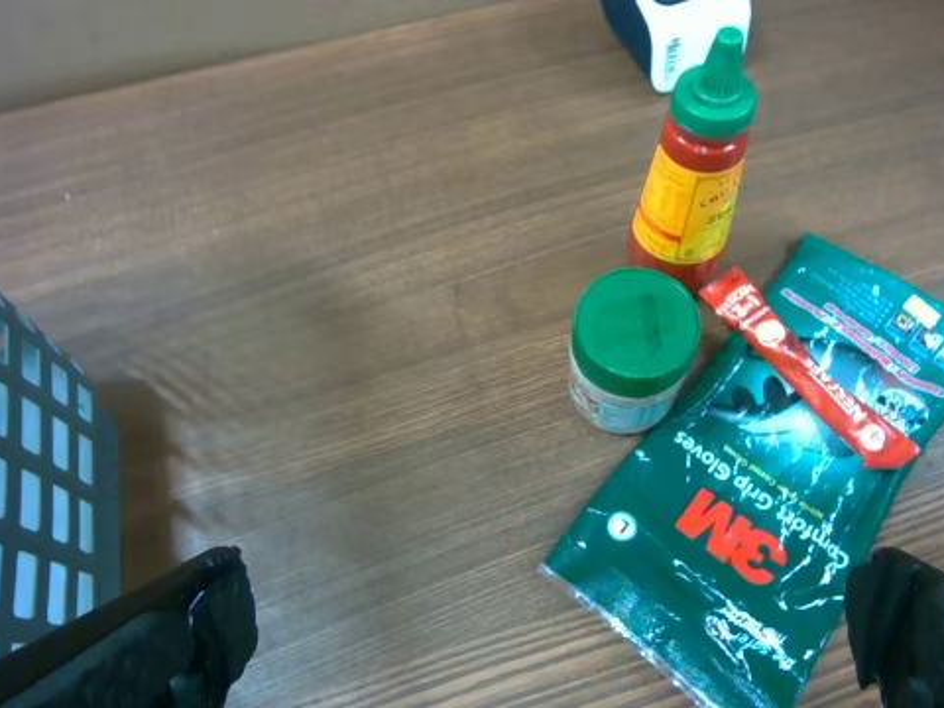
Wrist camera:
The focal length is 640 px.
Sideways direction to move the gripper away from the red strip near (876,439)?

left

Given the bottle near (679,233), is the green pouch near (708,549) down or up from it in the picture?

down

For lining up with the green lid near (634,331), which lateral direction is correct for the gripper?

right

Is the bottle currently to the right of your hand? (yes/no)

yes

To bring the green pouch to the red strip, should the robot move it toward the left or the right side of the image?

right

